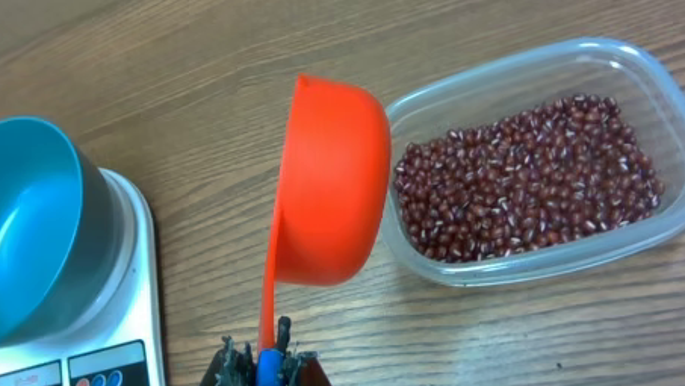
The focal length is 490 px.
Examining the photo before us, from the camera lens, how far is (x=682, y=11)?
35.8 centimetres

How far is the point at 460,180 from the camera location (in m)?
0.30

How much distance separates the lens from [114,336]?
0.34m

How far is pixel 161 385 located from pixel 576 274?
10.93 inches

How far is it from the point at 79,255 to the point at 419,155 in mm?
223

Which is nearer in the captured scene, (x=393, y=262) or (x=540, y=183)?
(x=540, y=183)

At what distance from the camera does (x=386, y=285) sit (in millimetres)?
333

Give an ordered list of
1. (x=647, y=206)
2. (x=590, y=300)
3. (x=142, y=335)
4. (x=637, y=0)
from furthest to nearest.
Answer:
(x=637, y=0) > (x=142, y=335) > (x=590, y=300) > (x=647, y=206)

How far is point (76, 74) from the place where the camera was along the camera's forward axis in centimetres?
48.7

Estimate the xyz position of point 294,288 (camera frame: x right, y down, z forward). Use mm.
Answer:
(-35, 68, 347)

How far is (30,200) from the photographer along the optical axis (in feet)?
1.23

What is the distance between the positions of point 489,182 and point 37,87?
474 millimetres

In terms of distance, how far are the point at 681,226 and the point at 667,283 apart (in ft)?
0.24

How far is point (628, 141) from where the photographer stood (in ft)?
0.96

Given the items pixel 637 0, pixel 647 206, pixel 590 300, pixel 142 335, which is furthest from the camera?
pixel 637 0

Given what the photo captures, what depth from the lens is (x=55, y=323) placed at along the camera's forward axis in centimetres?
30.0

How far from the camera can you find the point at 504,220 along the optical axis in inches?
11.14

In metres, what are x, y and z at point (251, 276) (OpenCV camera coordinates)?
(-0.068, 0.062, 0.358)

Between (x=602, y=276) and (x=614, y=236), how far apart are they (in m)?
0.07

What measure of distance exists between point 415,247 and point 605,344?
4.67 inches

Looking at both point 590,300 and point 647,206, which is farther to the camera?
point 590,300

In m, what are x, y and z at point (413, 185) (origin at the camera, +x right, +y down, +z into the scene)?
(0.042, -0.004, 0.309)

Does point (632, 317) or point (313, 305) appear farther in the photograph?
point (313, 305)
